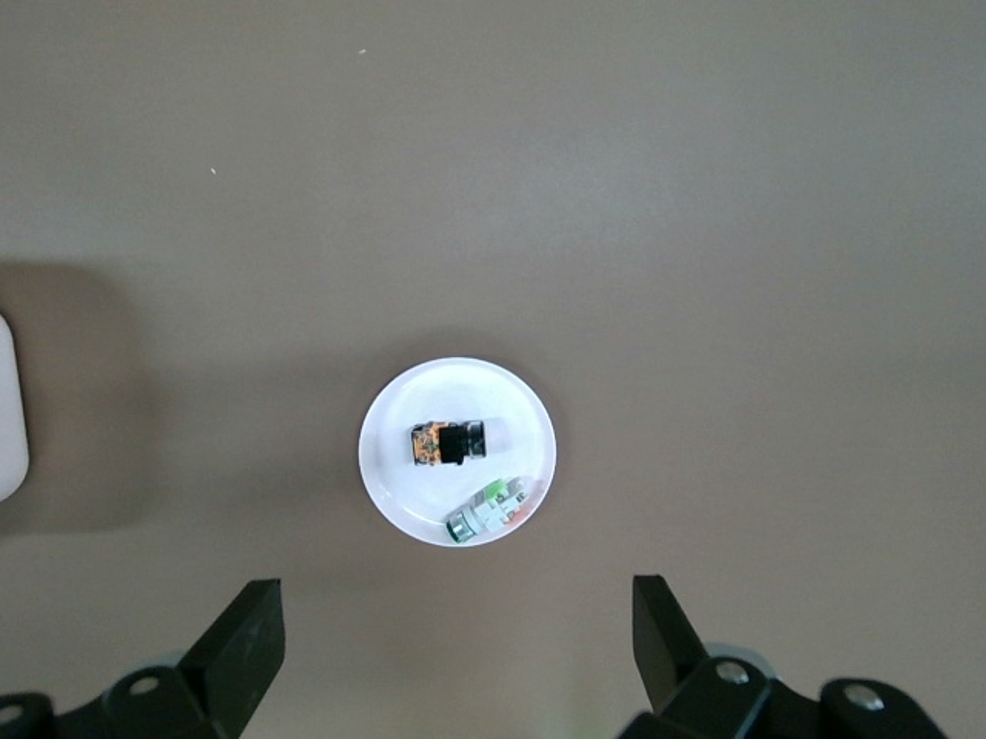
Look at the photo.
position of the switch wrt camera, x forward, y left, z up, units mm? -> (539, 43, -65)
